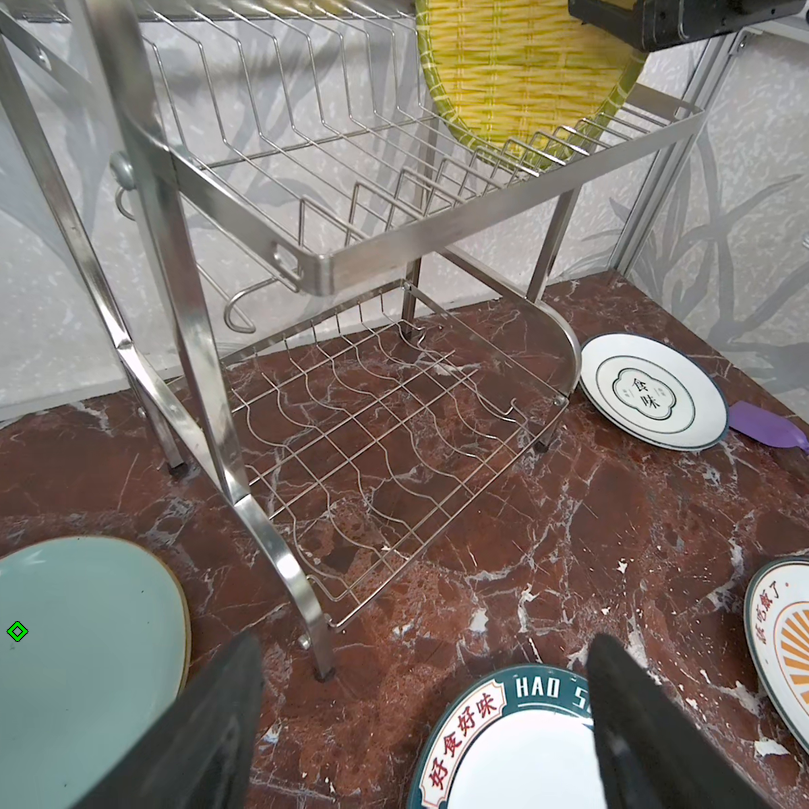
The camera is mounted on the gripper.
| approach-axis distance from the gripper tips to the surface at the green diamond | 6.5 inches. |
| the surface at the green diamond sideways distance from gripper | Left: 11.7 inches. |
